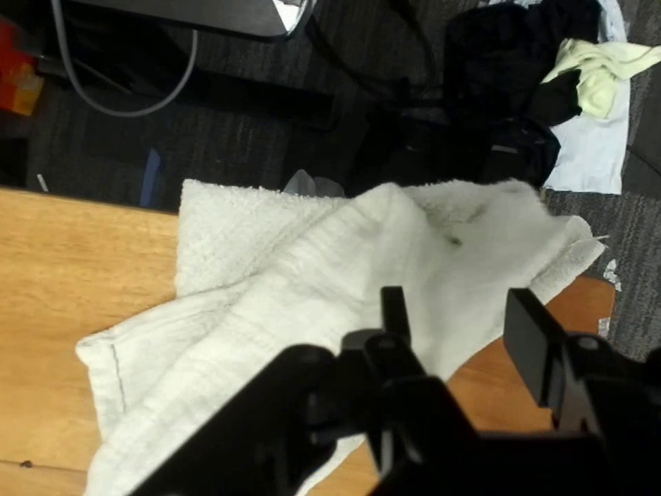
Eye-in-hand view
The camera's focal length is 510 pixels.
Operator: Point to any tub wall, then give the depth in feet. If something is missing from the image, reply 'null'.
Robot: null
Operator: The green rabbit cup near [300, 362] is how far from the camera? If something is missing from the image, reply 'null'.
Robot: null
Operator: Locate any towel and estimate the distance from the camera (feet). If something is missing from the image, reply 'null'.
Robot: [310, 289], 0.8 ft
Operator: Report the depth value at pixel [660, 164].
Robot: Close to 4.0 ft.
